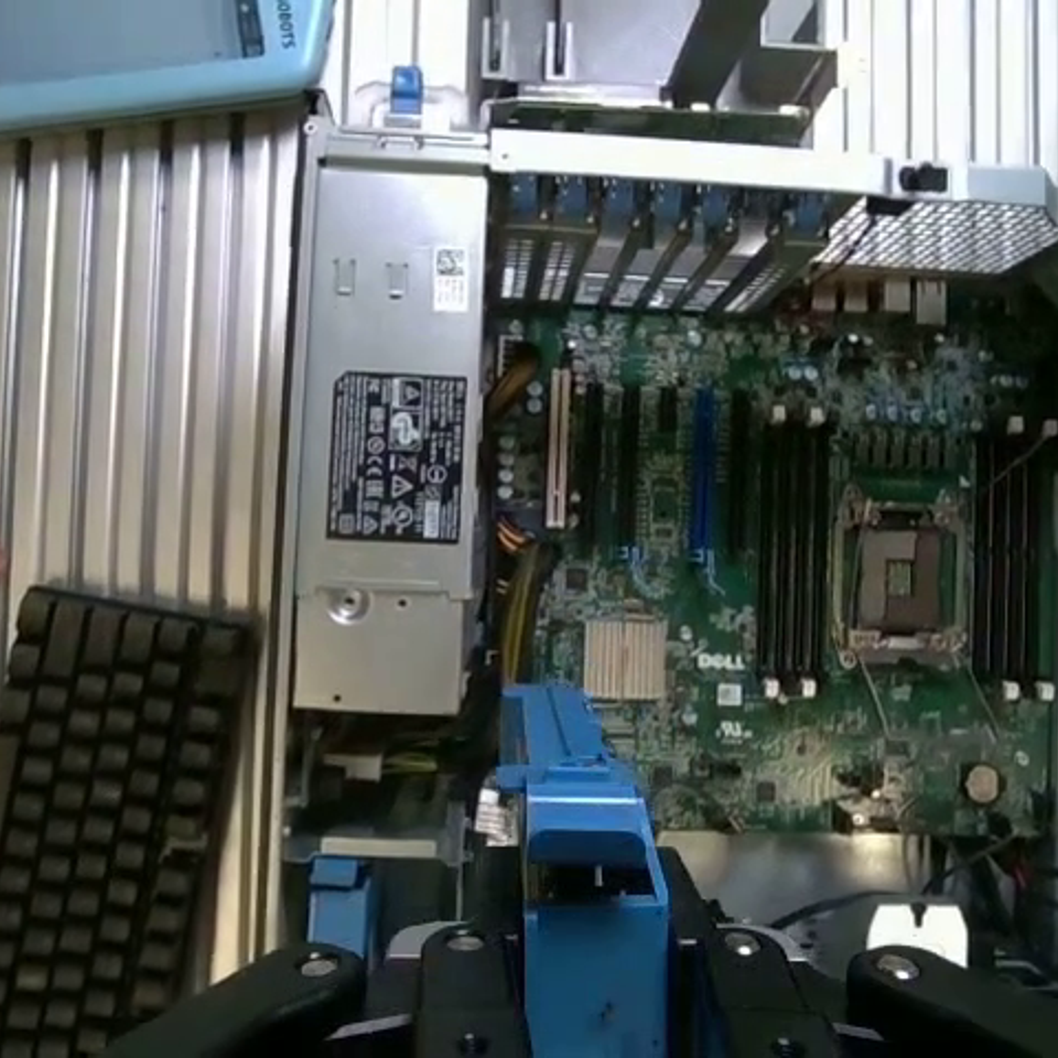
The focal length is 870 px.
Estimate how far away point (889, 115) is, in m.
0.519
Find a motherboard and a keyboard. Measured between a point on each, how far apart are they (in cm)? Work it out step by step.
Motherboard: pixel (790, 505), depth ≈ 48.4 cm
Keyboard: pixel (95, 847), depth ≈ 44.8 cm
Difference in the image plane ≈ 41.3 cm
Depth difference = 48.4 - 44.8 = 3.6 cm
Distance = √(difference in the image plane² + depth difference²) = √(41.3² + 3.6²) = 41.5 cm
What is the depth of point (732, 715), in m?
0.477
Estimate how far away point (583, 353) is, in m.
0.482
